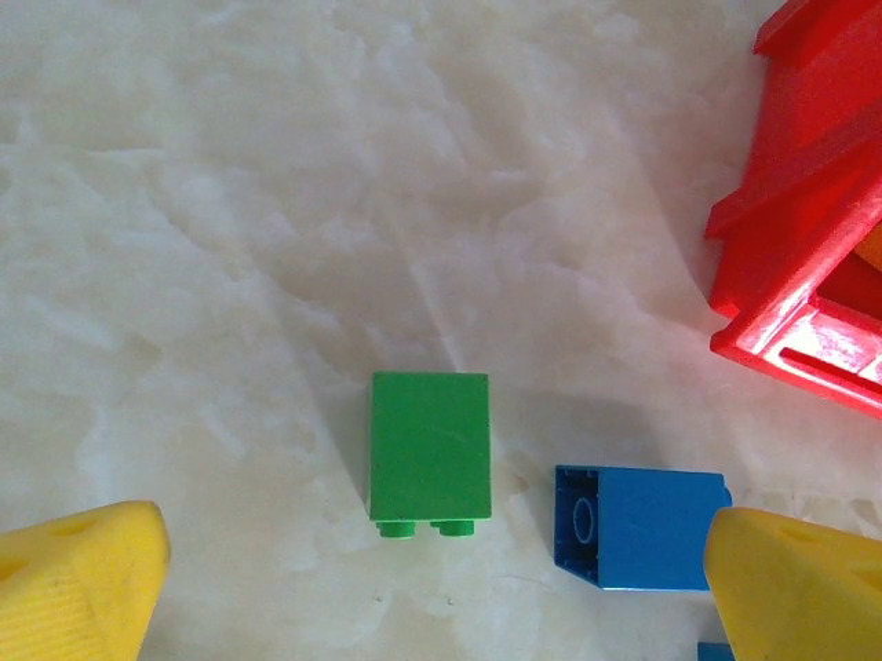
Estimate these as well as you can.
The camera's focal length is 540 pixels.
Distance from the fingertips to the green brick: 4.8 cm.
